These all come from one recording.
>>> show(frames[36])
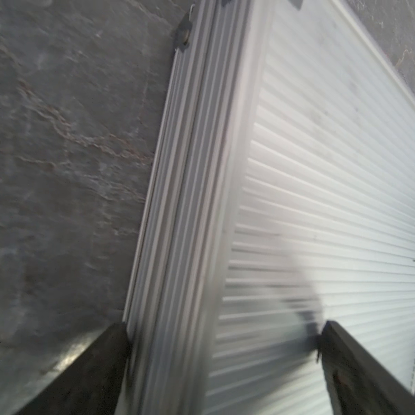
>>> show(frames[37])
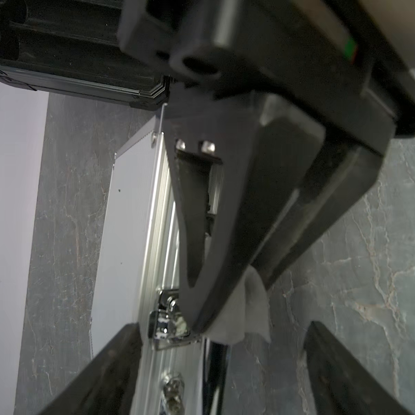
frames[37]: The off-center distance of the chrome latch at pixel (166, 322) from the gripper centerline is 2.3 centimetres left.
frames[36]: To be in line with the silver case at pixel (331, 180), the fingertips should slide 4.7 centimetres right.
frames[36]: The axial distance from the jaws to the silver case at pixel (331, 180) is 2.9 centimetres.
